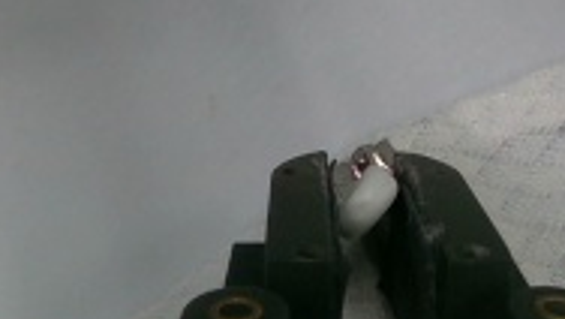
Point (347, 197) lies at roughly 93 millimeters from the camera.
Looking through the camera, point (82, 242) is about 130 millimeters away.
The photo places point (551, 251) at a depth of 106 millimeters.
Point (202, 230) lies at roughly 124 millimeters from the camera.
